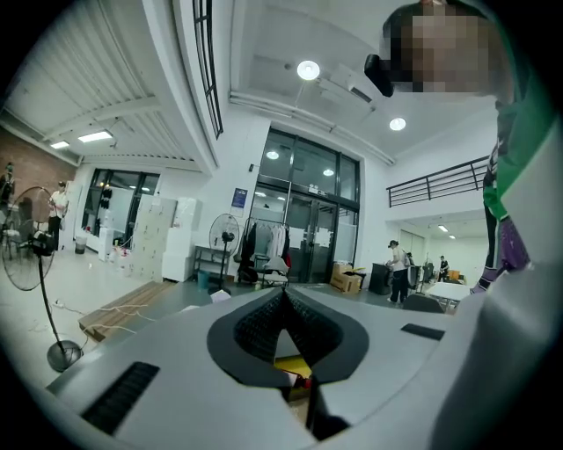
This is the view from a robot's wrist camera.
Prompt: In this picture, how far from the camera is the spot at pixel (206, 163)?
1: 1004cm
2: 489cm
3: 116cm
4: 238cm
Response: 4

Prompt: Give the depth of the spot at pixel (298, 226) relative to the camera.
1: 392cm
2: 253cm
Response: 1

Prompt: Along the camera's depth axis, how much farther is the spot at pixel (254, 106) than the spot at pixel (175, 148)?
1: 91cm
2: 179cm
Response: 1

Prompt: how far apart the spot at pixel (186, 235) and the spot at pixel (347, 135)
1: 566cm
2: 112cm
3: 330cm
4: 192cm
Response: 1

